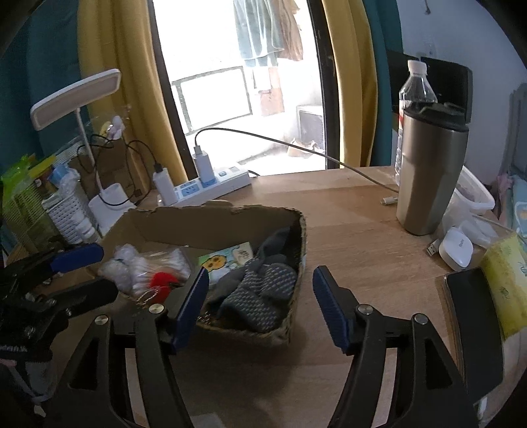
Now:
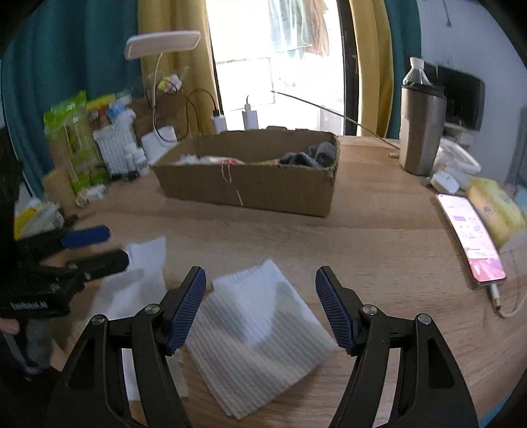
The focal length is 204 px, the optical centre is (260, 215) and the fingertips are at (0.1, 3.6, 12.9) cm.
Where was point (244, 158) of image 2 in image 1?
[190, 246]
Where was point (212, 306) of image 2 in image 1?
out of view
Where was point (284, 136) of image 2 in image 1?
[232, 216]
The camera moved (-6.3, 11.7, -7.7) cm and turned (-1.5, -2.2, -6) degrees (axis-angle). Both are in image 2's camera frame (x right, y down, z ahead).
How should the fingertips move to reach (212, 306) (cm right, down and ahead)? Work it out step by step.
In image 1: out of view, so can't triangulate
Estimated depth: about 15.5 cm
Right of the camera: about -4.0 cm
Down from the camera: about 7.6 cm
From the fingertips = (right, down, depth) - fingertips = (-4.0, 7.6, 15.5) - (0.1, 3.6, 12.9) = (-4.1, 4.0, 2.6) cm
If I closed now, would that point be between the fingertips? no
